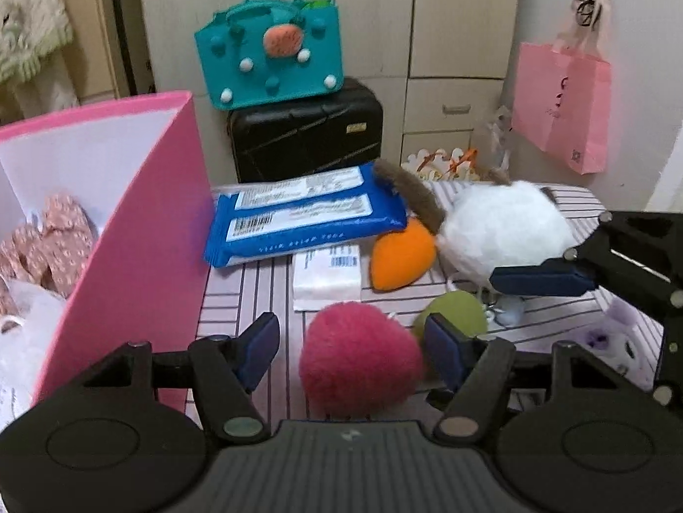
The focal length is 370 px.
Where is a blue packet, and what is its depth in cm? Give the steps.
Pixel: (337, 206)
Opposite edges: (210, 231), (393, 194)
Size in pixels = √((393 - 210)² + (231 - 194)²) = 187 px
Real size ≈ 11.9 cm
Distance = focal length · real size / size in pixels = 370 · 11.9 / 187 = 23.5 cm
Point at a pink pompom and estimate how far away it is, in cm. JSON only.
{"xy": [362, 365], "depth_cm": 15.1}
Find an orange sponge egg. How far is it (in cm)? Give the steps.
Pixel: (403, 256)
Opposite edges: (370, 275), (433, 236)
Size in pixels = √((433 - 370)² + (275 - 236)²) = 74 px
Real size ≈ 4.4 cm
Distance = focal length · real size / size in pixels = 370 · 4.4 / 74 = 22.0 cm
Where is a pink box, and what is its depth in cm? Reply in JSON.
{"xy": [128, 157], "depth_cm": 21.6}
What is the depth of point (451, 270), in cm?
24.1
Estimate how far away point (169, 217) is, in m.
0.17
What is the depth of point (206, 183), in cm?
23.0
